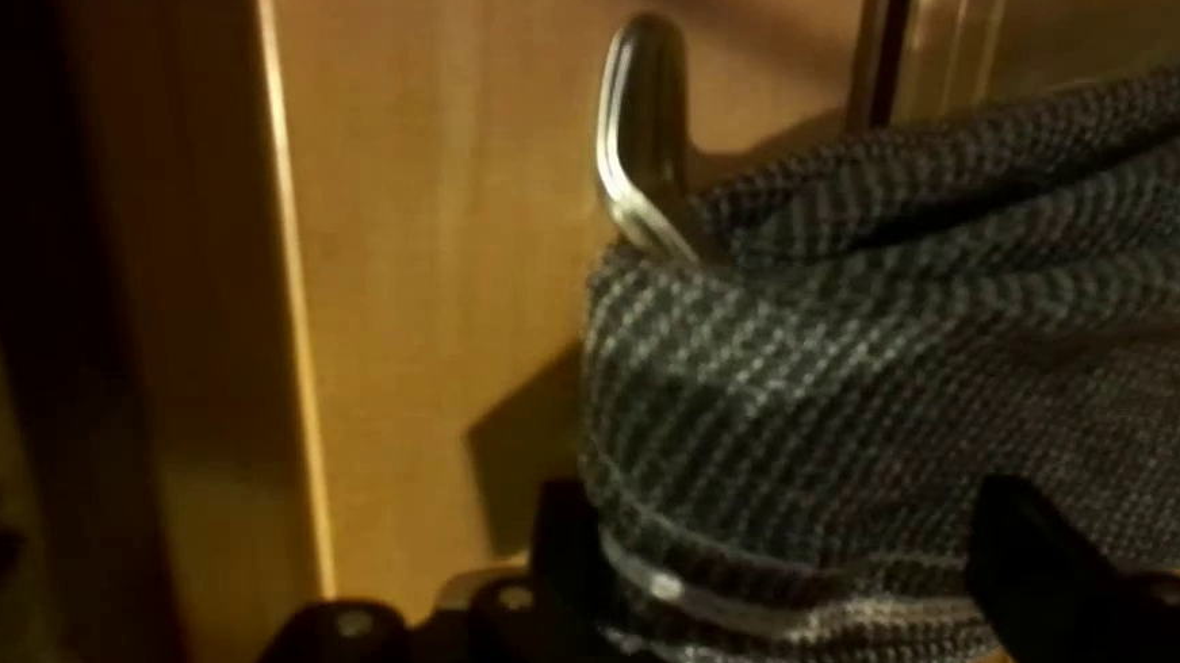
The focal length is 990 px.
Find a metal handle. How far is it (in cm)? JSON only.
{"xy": [642, 134], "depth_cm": 14.4}
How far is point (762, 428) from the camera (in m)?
0.14
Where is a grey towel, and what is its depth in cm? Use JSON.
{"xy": [882, 368], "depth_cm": 13.6}
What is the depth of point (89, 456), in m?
0.12
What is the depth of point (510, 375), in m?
0.15
